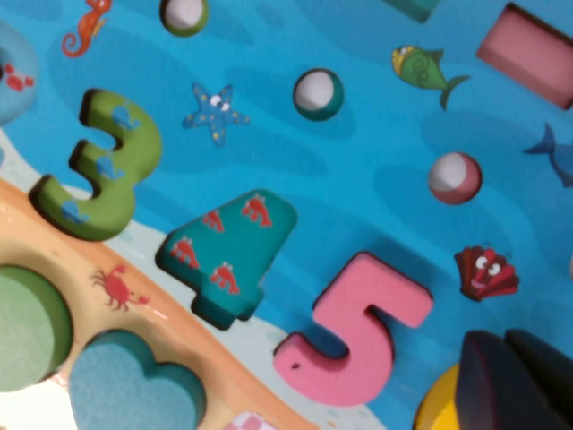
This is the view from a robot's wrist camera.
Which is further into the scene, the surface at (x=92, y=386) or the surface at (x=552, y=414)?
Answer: The surface at (x=92, y=386)
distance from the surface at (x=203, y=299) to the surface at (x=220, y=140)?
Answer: 4.3 centimetres
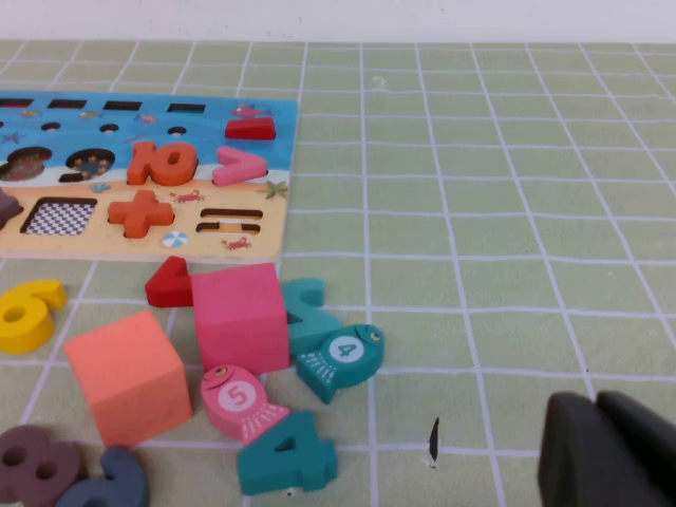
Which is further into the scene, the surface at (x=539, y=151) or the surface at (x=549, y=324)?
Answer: The surface at (x=539, y=151)
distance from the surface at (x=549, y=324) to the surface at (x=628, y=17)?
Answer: 32.8 centimetres
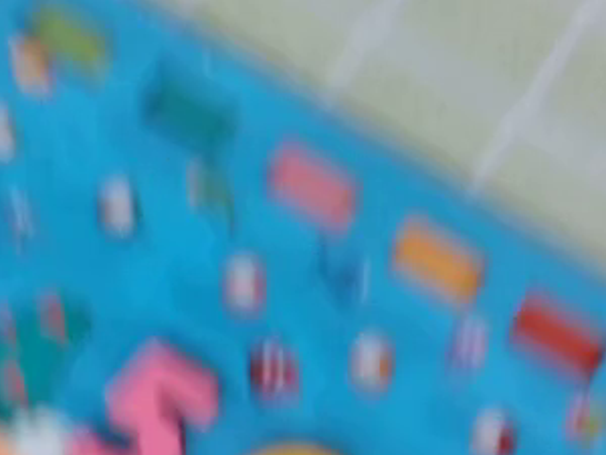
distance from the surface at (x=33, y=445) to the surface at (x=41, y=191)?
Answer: 6.4 centimetres
